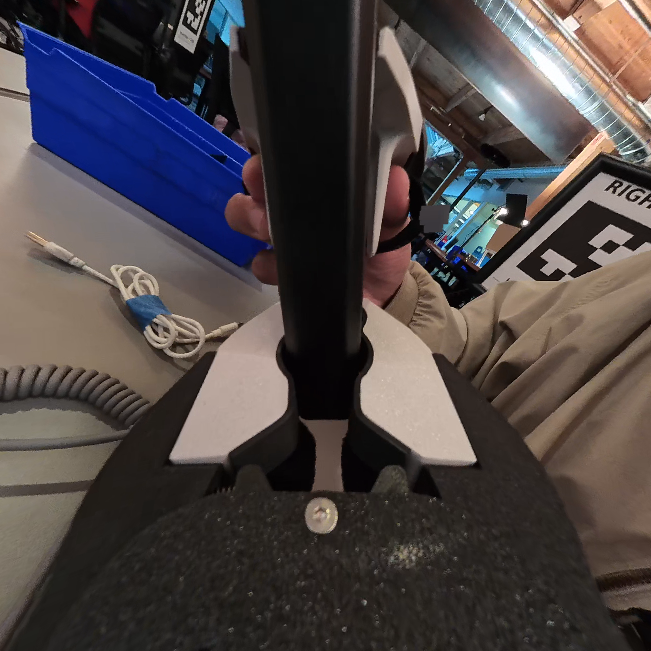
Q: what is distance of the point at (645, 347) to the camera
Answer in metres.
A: 0.224
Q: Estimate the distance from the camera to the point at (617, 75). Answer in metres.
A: 2.810
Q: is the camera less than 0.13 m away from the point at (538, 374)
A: Nope.
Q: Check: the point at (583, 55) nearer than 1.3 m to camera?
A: Nope.
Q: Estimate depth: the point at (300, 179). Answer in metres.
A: 0.063
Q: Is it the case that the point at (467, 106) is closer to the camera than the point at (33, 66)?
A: Nope.
